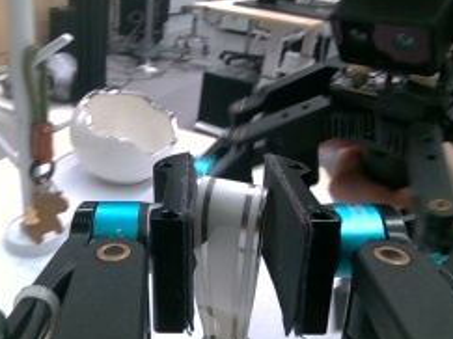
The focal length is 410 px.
Width of the bowl at (123,127) please. A rough figure will do.
Answer: 131 mm
